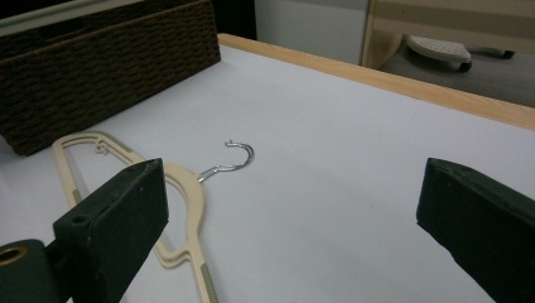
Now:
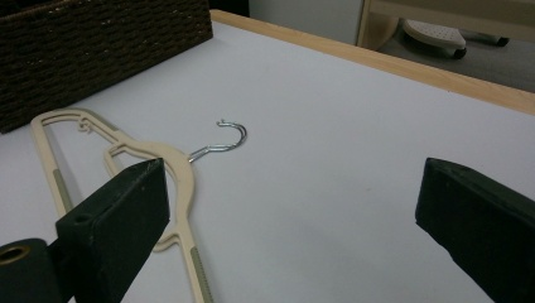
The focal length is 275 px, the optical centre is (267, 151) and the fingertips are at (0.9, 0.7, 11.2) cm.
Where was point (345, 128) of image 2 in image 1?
[347, 146]
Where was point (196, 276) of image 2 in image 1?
[206, 291]
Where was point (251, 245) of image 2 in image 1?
[259, 261]
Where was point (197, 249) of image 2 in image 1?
[207, 265]
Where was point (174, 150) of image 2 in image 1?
[185, 170]
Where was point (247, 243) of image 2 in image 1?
[255, 258]
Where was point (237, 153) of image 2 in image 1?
[245, 172]
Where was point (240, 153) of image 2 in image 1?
[248, 172]
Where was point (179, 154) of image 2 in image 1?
[190, 174]
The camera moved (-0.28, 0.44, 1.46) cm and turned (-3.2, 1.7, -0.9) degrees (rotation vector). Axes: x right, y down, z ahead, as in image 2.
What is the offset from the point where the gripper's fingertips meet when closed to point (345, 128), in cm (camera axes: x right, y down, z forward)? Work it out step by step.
Same point in image 1: (347, 146)
Lens distortion: small
Without the rotation = (347, 146) rotated by (3.2, -1.7, 0.9) degrees = (339, 132)
Shift in x = 339 - 345 = -6 px, too small to triangulate
Depth by eye ≈ 33.4 cm
Right of the camera = (x - centre x) * depth / focal length = (345 - 267) * 33.4 / 275 = 9.5 cm
Down from the camera = (y - centre y) * depth / focal length = (128 - 151) * 33.4 / 275 = -2.8 cm
Offset = (right, down, depth) - fingertips = (9.5, -2.8, 33.4) - (0.9, 0.7, 11.2) = (8.6, -3.5, 22.2) cm
Between the fingers? no
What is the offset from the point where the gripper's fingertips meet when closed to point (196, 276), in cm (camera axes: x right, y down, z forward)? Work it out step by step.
Same point in image 1: (206, 291)
Lens distortion: small
Without the rotation = (206, 291) rotated by (3.2, -1.7, 0.9) degrees = (197, 272)
Shift in y = 272 - 276 = -4 px, too small to triangulate
Depth by eye ≈ 21.4 cm
Right of the camera = (x - centre x) * depth / focal length = (196 - 267) * 21.4 / 275 = -5.5 cm
Down from the camera = (y - centre y) * depth / focal length = (276 - 151) * 21.4 / 275 = 9.7 cm
Offset = (right, down, depth) - fingertips = (-5.5, 9.7, 21.4) - (0.9, 0.7, 11.2) = (-6.4, 9.0, 10.2) cm
Between the fingers? no
